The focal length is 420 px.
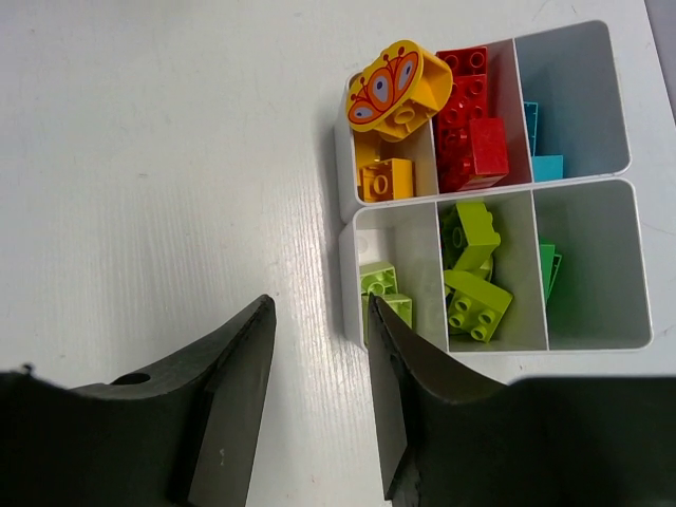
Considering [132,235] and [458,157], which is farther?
[132,235]

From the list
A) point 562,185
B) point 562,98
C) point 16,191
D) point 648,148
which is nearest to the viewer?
point 562,185

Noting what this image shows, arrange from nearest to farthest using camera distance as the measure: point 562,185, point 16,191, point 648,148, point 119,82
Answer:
point 562,185, point 16,191, point 119,82, point 648,148

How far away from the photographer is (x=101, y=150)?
1.041ft

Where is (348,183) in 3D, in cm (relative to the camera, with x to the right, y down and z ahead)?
(0.7, -5.4, 29.5)

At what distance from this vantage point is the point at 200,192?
1.065 feet

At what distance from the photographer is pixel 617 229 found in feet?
0.77

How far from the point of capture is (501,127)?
8.77 inches

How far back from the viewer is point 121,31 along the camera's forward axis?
33.1 cm

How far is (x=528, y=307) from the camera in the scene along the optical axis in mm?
245

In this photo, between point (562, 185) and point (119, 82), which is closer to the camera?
point (562, 185)

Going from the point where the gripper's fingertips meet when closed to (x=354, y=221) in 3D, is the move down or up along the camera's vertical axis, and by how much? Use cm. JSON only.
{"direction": "up", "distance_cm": 4.1}

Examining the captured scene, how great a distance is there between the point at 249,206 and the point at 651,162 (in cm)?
37.9

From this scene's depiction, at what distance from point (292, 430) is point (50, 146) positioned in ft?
0.93

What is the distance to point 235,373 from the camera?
9.3 cm

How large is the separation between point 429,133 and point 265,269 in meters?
0.16

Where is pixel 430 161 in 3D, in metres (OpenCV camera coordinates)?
(0.059, -0.063, 0.263)

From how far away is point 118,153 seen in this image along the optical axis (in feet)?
1.05

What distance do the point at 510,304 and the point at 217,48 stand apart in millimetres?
304

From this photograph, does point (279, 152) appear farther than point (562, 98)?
Yes

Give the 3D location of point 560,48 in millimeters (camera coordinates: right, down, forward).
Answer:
(143, -136, 263)

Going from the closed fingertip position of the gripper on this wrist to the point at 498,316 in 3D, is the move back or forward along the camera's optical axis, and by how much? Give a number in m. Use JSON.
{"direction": "forward", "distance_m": 0.102}

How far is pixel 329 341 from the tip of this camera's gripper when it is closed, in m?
0.18

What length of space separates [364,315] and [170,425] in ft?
0.76

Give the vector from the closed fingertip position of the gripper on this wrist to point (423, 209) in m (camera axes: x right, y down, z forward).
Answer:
(0.061, -0.049, 0.119)

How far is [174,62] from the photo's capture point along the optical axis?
334 millimetres

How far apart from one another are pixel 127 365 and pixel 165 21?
10.91 inches
